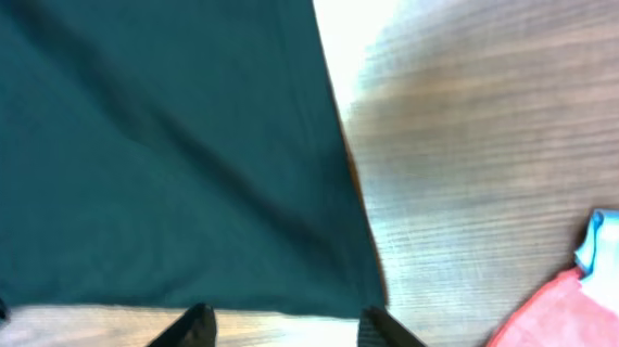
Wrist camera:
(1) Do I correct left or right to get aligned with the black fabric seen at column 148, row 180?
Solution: left
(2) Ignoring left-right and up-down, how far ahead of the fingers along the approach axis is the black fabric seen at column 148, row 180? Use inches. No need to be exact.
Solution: 6
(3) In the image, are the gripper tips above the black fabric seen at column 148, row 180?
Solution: no
